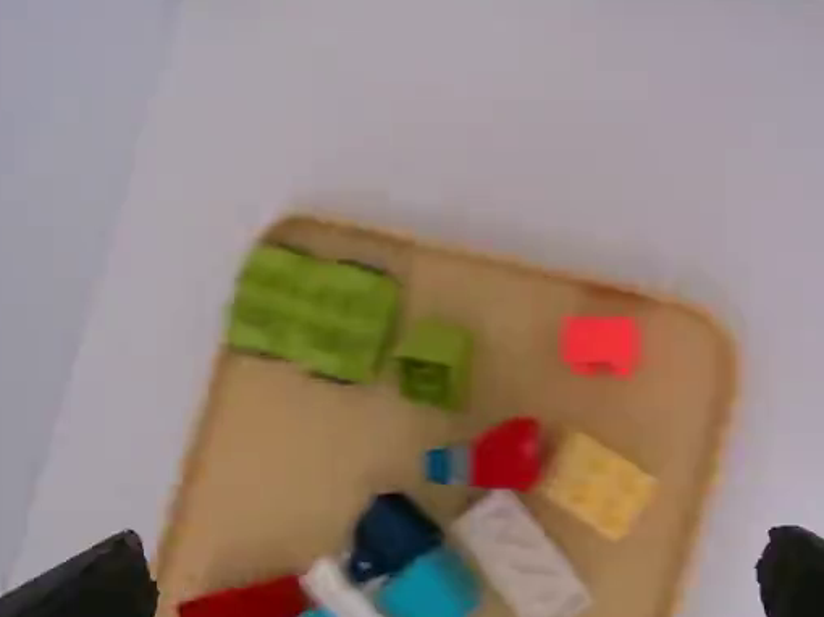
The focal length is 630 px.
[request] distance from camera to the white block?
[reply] The photo places the white block at a depth of 28.8 centimetres.
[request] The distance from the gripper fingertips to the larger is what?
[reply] From the end effector fingertips to the larger it is 24.9 centimetres.
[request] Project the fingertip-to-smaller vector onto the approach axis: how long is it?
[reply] Projected onto the approach axis, the distance from the fingertips to the smaller comes to 19.7 centimetres.
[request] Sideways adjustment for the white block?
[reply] Seen from the wrist camera, the white block is offset from the fingertips by 3.0 centimetres to the right.
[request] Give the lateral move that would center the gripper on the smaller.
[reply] The lateral shift required before the jaws line up with the smaller is 0.9 centimetres to the left.
